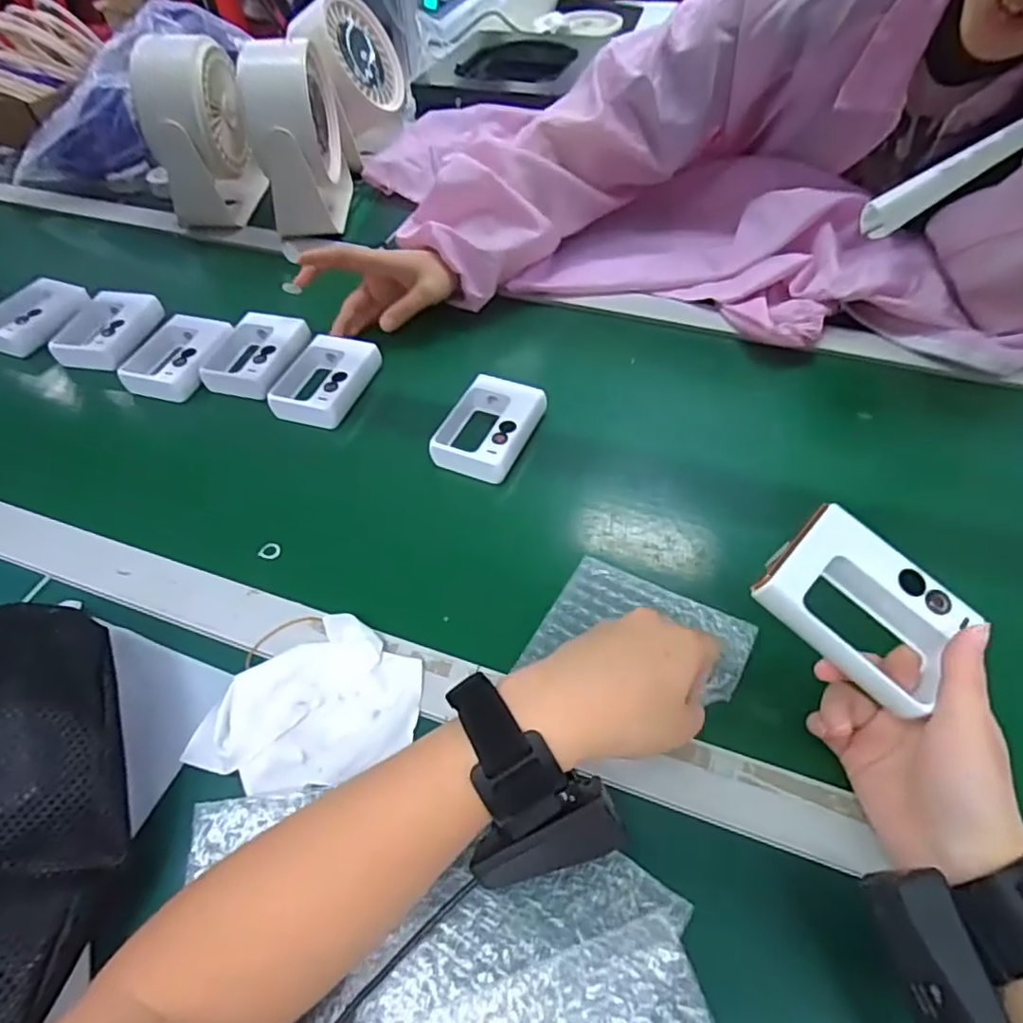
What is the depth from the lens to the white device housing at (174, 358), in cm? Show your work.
Opposite edges: (141, 396), (217, 320)
Actual size parallel to the image plane ≈ 10.3 cm
Apparent size = √((217 − 141)² + (396 − 320)²) = 107 px
Focal length ≈ 620 px
Distance from the camera = focal length × actual size / apparent size = 620 × 10.3 / 107 = 59.7 cm
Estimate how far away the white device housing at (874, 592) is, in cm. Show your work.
Opposite edges: (766, 565), (936, 698)
Actual size parallel to the image plane ≈ 11.0 cm
Apparent size = √((936 − 766)² + (698 − 565)²) = 216 px
Distance from the camera = focal length × actual size / apparent size = 620 × 11.0 / 216 = 31.6 cm
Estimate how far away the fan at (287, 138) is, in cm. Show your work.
Opposite edges: (276, 39), (315, 237)
Actual size parallel to the image plane ≈ 22.8 cm
Apparent size = √((315 − 276)² + (237 − 39)²) = 202 px
Distance from the camera = focal length × actual size / apparent size = 620 × 22.8 / 202 = 70.0 cm
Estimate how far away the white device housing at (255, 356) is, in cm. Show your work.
Opposite edges: (283, 316), (222, 394)
Actual size parallel to the image plane ≈ 9.4 cm
Apparent size = √((283 − 222)² + (394 − 316)²) = 99 px
Distance from the camera = focal length × actual size / apparent size = 620 × 9.4 / 99 = 58.9 cm
